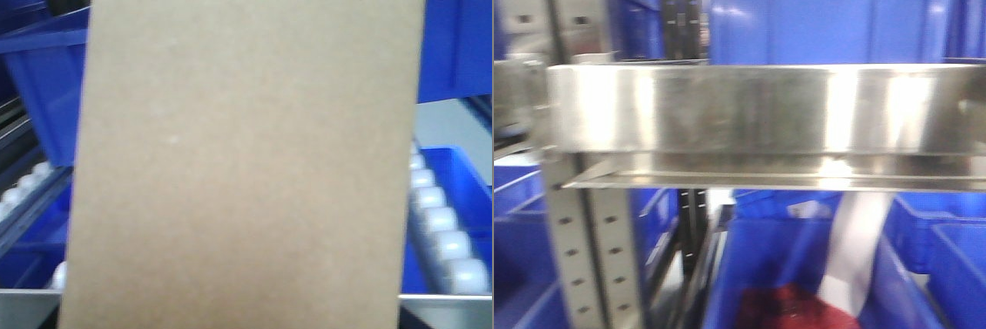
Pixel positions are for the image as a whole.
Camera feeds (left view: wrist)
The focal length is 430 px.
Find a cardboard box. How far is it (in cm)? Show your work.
Pixel: (240, 219)
Endpoints: (72, 195), (405, 223)
Span in the image = √((405 - 72)² + (223 - 195)²) = 334 px
True span ≈ 6.1 cm
Distance from the camera = focal length × true span / span in the image = 430 × 6.1 / 334 = 7.9 cm
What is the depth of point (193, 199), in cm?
7.9
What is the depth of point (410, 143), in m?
0.078
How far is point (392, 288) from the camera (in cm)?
7.8
